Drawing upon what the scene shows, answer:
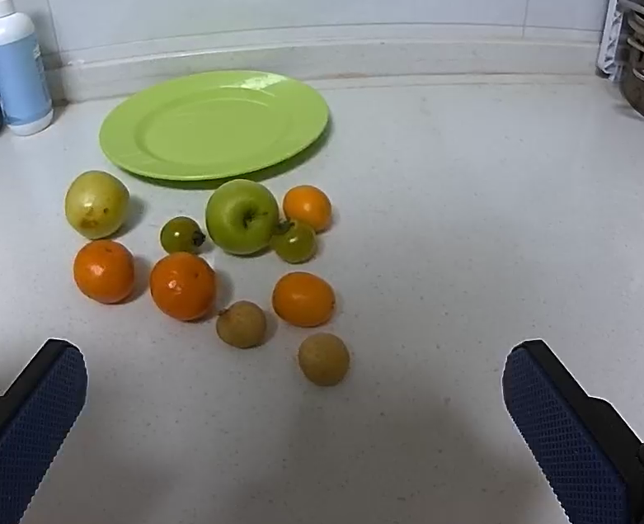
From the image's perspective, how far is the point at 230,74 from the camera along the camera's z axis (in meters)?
0.53

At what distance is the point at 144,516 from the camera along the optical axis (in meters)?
0.21

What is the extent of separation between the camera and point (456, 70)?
0.58 meters

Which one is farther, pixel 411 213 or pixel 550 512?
pixel 411 213

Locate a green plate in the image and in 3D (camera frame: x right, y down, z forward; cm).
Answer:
(214, 126), at (-10.4, -13.0, 47.2)

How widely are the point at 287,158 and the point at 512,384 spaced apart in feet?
1.17

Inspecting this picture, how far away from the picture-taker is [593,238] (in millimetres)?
358

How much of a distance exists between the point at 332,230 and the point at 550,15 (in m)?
0.46

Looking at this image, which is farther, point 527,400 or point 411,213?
point 411,213

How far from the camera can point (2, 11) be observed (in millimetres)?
394

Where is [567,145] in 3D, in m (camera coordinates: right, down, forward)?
(0.251, -0.110, 0.465)

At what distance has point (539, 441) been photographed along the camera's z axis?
9.3 centimetres

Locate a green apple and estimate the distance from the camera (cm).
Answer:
[241, 217], 32.0 cm

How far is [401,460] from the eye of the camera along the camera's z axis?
236mm

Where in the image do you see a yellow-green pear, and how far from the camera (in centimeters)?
[96,205], 32.7 centimeters

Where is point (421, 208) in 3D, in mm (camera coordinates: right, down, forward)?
(77, -40, 386)

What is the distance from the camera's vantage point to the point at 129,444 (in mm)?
237

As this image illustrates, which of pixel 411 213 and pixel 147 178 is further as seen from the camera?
pixel 147 178

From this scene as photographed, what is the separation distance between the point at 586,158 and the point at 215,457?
42.2cm

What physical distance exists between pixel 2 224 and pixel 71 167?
0.09 m
